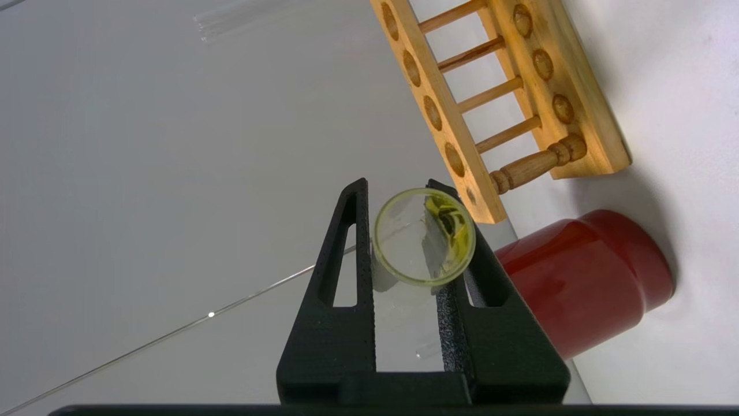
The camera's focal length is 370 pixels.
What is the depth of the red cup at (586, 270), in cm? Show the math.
Actual size ≈ 7.5 cm
Edge pixels: (562, 220), (618, 333)
Size in the image = √((618 − 562)² + (333 − 220)²) = 126 px
Distance from the camera = focal length × actual size ÷ size in the image = 370 × 7.5 ÷ 126 = 22.0 cm
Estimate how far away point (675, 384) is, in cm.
26.9
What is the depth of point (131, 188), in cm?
40.5
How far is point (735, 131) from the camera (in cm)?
15.1
